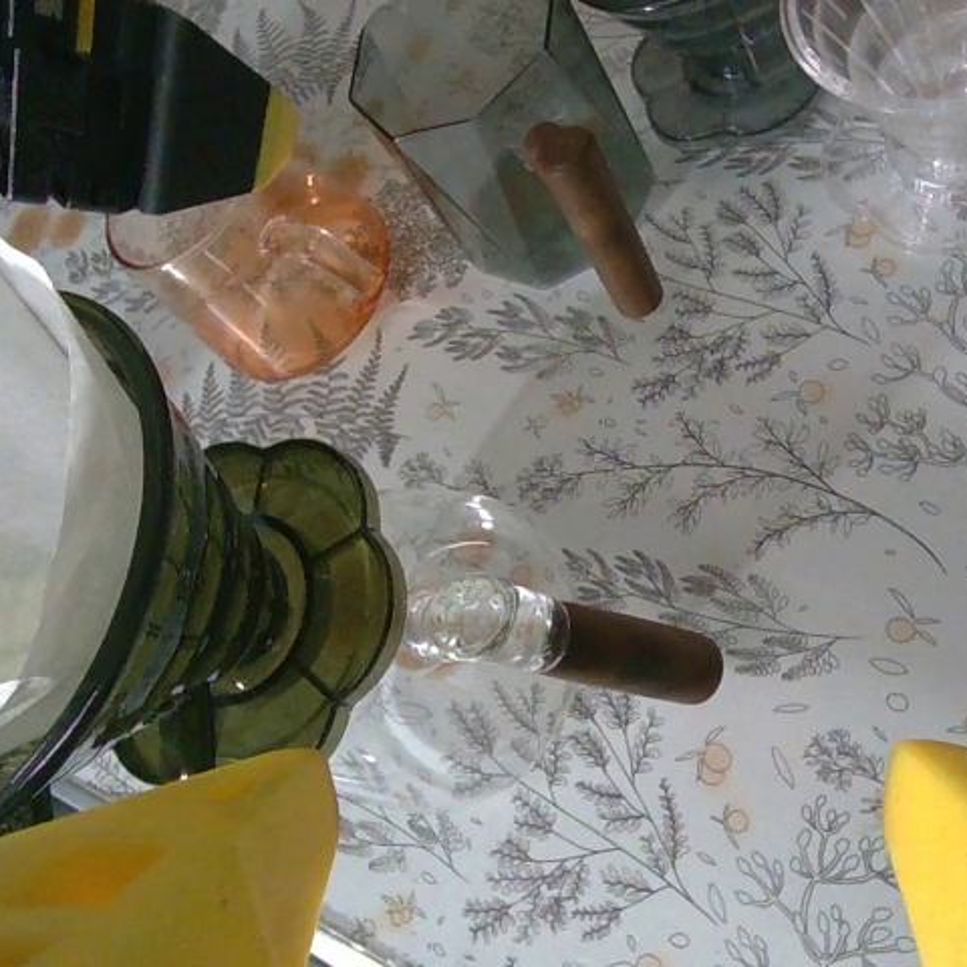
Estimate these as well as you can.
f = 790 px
Scanning the gripper right-to-left across the camera view, does it line up with the white coffee filter @ 11,484 after or before crossing where it is now?
after
To decrease the gap between the white coffee filter @ 11,484 and the green dripper @ 192,585 by moving only the white coffee filter @ 11,484, do I sweep it left or right in the image?
right
